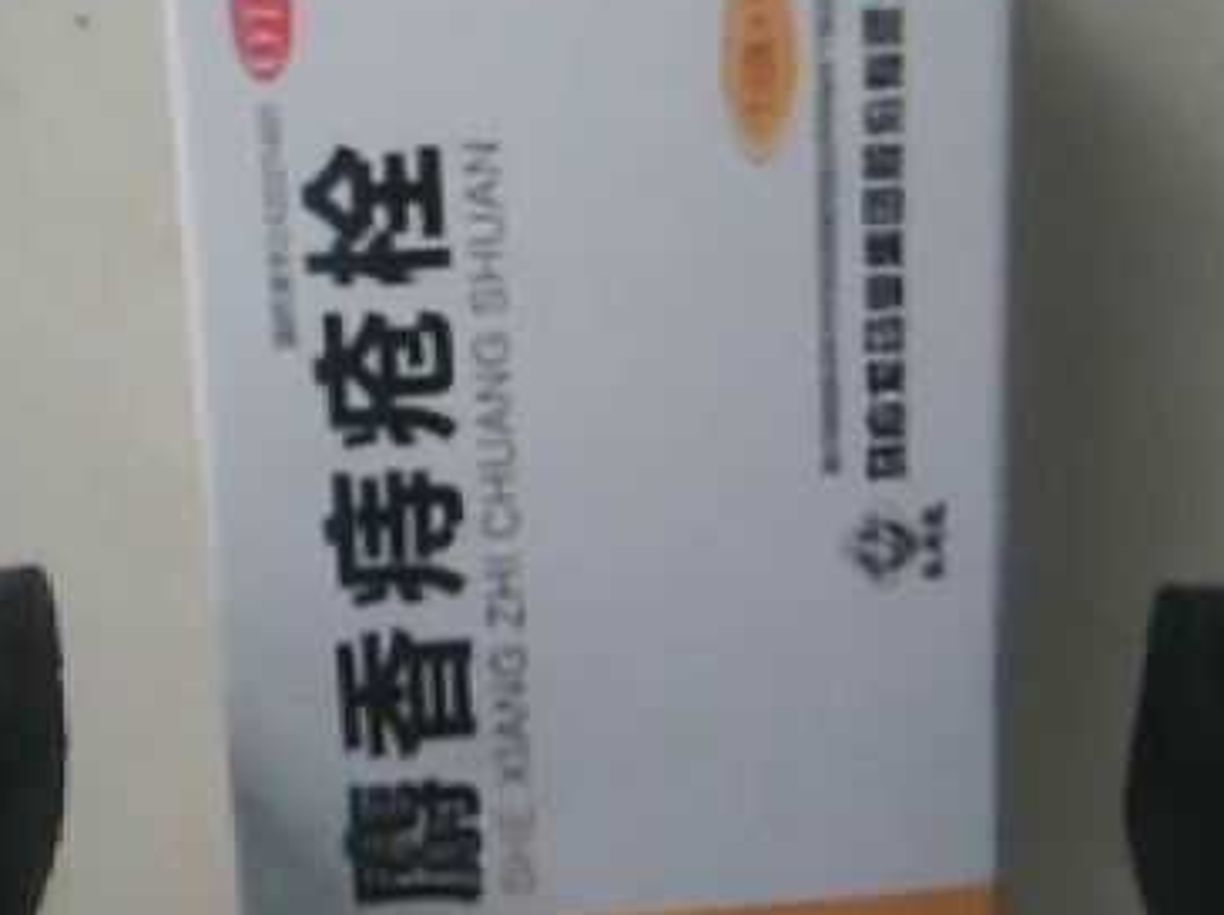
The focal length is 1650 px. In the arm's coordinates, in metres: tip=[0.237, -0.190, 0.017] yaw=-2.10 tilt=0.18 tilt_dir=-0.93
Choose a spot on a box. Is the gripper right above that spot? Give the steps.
Box: at (595, 370)
Where the gripper would land: (626, 692)
Gap right in the picture ≈ -0.002 m
Gap up in the picture ≈ 0.024 m
Picture right, in the arm's axes = (cos(yaw), sin(yaw)) = (cos(-2.10), sin(-2.10)) = (-0.505, -0.863)
Picture up, in the arm's axes = (-sin(yaw), cos(yaw)) = (0.863, -0.505)
Move = gap right * picture right + gap up * picture up = -0.002 * (-0.505, -0.863) + 0.024 * (0.863, -0.505) = (0.022, -0.010) m
Target = tip + move = (0.237, -0.190) + (0.022, -0.010) = (0.259, -0.200) m
Length of the move = sqrt(0.022^2 + (-0.010)^2) = 0.024 m
Lined up (within 0.02 m)? 0.024 >= 0.02, so no
